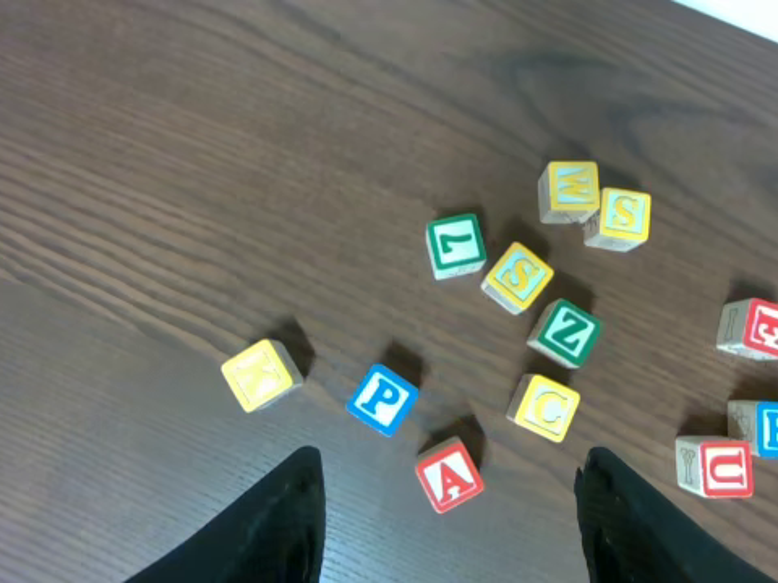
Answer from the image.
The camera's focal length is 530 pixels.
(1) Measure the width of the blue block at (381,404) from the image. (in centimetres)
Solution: 3.0
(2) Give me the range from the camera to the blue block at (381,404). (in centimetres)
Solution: 29.2
